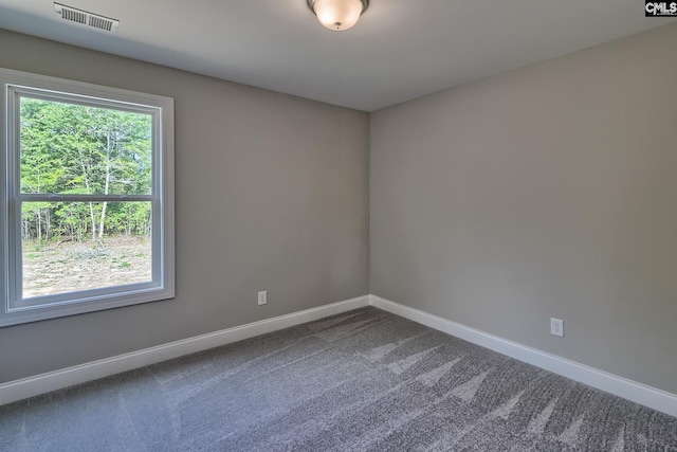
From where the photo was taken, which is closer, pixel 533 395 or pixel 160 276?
pixel 533 395

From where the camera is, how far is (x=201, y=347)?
9.37ft

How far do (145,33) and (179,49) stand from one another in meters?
0.25

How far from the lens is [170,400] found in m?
2.14

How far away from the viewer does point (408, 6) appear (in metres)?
1.84

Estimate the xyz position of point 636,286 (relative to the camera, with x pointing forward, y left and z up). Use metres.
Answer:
(2.12, -1.99, -0.40)

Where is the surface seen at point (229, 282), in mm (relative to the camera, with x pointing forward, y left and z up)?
(3012, 1038, -531)

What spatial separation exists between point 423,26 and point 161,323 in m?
2.99

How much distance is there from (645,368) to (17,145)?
4.44m

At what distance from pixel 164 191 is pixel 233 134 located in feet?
2.64

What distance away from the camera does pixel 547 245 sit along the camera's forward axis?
8.29 ft

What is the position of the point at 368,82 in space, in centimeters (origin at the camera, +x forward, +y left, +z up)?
(297, -28, 135)

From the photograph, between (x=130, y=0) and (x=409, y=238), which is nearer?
(x=130, y=0)

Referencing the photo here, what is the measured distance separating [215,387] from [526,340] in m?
2.49

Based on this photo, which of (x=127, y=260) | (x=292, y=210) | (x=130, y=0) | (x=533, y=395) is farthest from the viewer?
(x=292, y=210)

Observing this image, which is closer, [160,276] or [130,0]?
[130,0]

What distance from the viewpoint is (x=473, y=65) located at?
2.59 meters

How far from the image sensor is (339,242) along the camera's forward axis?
382 cm

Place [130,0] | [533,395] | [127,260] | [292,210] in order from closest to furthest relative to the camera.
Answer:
[130,0] < [533,395] < [127,260] < [292,210]

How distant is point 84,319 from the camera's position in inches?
92.9

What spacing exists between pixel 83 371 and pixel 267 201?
6.43ft

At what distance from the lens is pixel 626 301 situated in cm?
216

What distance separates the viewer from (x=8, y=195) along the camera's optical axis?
2.12 m
